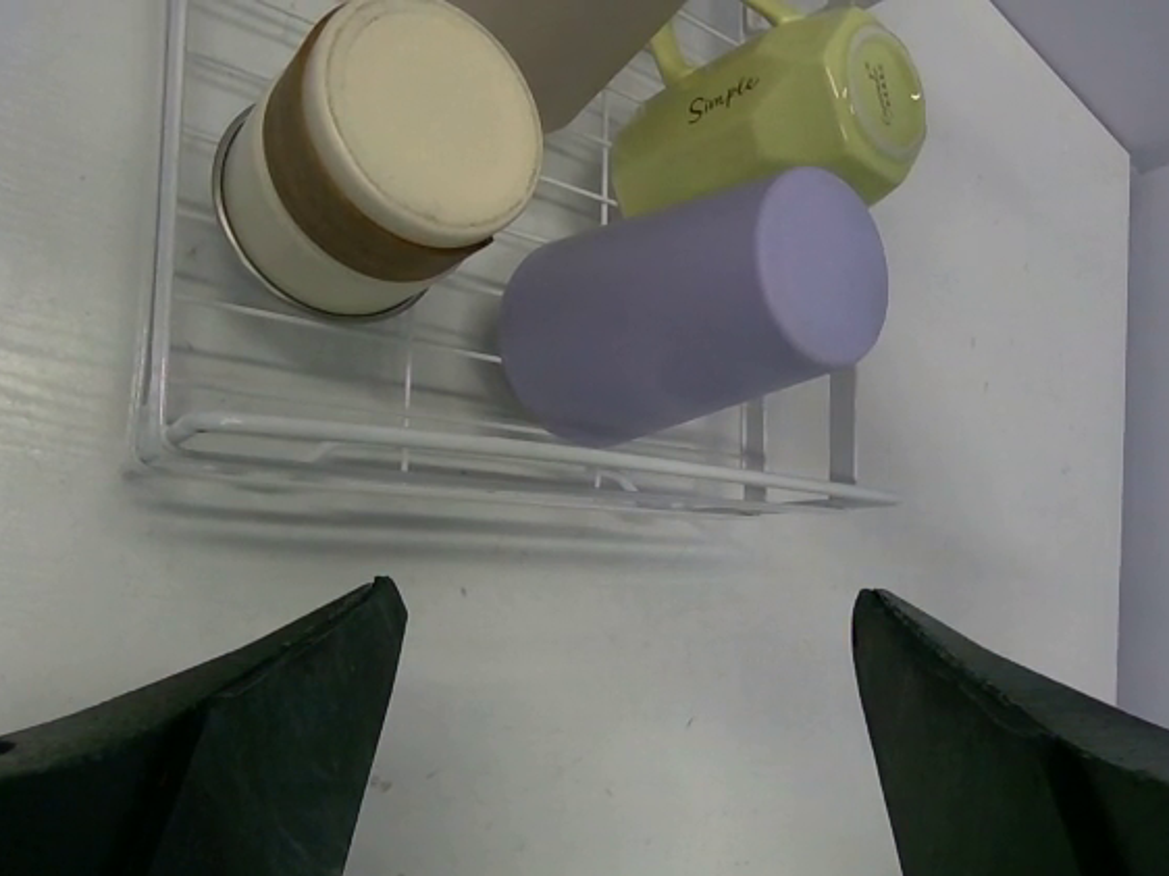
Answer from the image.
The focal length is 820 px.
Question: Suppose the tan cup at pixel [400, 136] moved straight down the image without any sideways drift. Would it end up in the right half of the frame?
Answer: no

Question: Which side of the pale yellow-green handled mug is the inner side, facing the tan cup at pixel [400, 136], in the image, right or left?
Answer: left

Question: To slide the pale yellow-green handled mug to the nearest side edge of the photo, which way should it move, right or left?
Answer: right

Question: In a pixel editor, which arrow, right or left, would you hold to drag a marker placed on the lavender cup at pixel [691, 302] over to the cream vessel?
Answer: left

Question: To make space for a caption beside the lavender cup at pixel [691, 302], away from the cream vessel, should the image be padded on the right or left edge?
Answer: right

